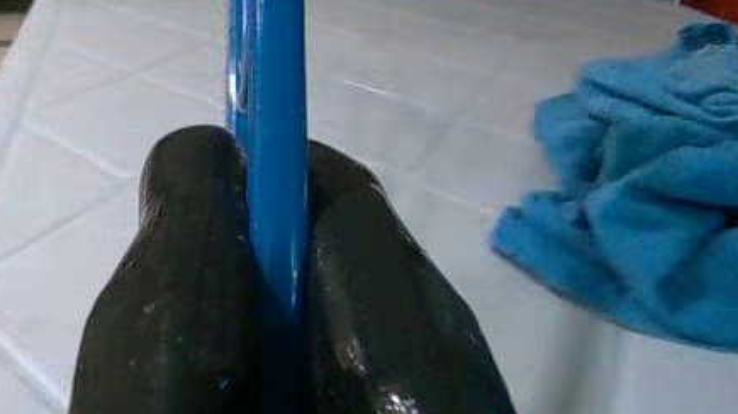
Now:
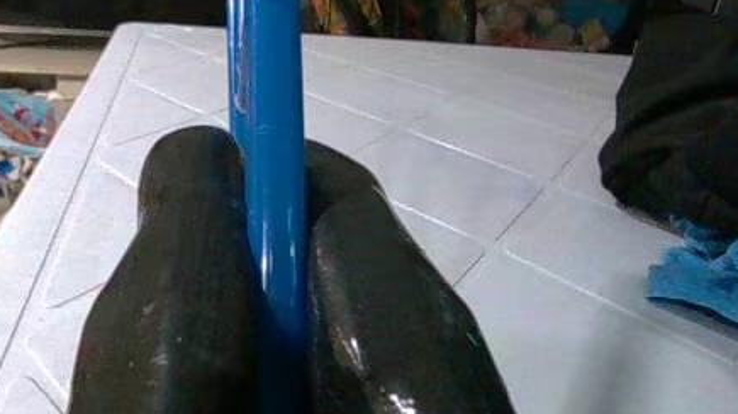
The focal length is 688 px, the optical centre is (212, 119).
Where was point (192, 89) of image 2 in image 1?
[121, 48]
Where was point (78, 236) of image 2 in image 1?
[11, 198]
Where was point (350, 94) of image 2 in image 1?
hidden
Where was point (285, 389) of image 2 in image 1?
on the gripper
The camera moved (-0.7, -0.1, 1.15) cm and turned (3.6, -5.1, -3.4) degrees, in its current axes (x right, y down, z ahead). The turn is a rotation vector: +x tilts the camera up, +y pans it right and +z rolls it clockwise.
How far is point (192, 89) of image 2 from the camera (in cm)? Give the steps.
Same point in image 1: (121, 48)
Lens distortion: small
With the camera's turn undone = (121, 48) rotated by (-3.6, 5.1, 3.4) degrees = (186, 88)
Shift in x = 186 - 192 = -6 px, too small to triangulate
Depth by eye ~ 56.1 cm
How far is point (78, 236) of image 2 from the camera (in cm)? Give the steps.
Same point in image 1: (11, 198)
Lens distortion: small
With the camera's turn undone = (11, 198) rotated by (-3.6, 5.1, 3.4) degrees = (69, 230)
Shift in x = 69 - 78 = -9 px, too small to triangulate
Depth by eye ~ 32.5 cm
